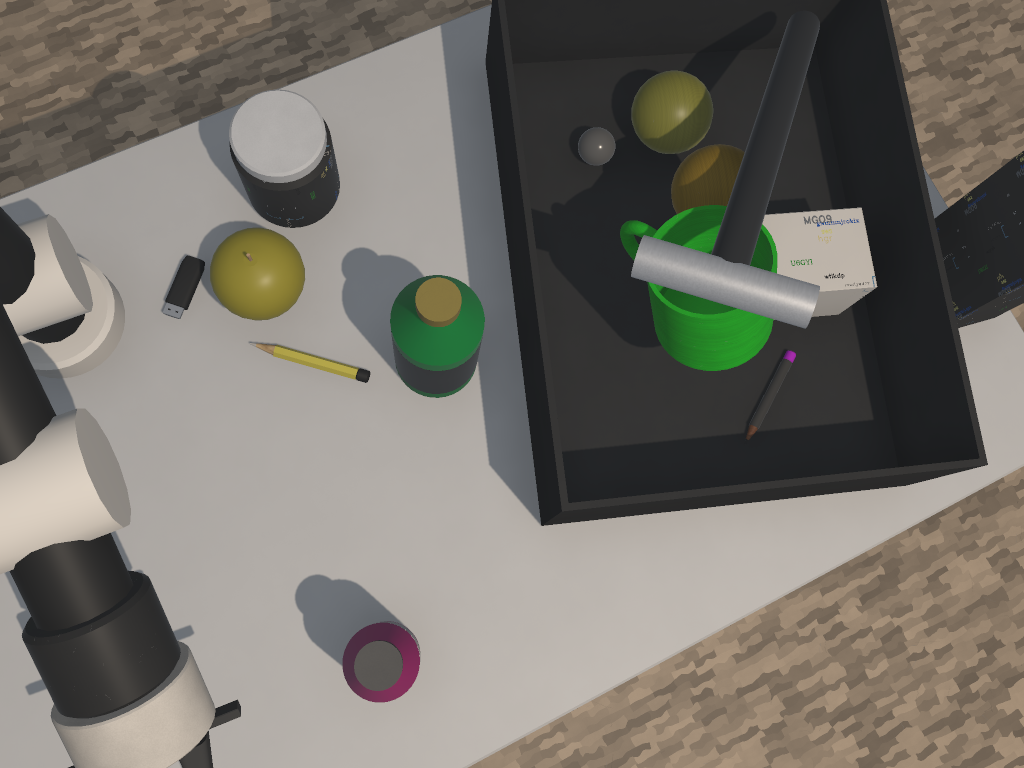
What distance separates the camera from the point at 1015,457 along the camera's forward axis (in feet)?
2.67

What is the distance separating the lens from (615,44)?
0.84 m

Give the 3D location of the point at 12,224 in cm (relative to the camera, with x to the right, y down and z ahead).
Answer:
(-31.3, -10.0, 62.0)

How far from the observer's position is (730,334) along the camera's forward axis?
660 mm

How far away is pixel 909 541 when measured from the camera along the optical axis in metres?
1.59

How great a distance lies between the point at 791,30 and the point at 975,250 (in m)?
0.22

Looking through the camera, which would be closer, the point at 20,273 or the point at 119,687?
the point at 119,687

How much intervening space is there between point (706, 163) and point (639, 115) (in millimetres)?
126

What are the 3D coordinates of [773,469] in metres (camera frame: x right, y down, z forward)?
(0.210, 0.068, 0.792)

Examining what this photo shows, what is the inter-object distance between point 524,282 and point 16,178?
1212 mm

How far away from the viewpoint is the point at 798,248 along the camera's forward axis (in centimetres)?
75.5

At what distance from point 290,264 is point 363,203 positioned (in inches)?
4.09

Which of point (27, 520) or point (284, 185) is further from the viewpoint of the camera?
point (284, 185)

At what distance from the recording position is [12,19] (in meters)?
1.66

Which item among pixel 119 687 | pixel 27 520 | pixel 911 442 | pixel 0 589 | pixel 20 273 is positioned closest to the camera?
pixel 27 520

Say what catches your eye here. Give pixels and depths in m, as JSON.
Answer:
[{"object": "plug", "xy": [184, 286], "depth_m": 0.777}, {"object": "bottle", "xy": [381, 661], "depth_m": 0.614}]

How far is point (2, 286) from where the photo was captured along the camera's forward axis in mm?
629

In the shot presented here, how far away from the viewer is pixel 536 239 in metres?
0.82
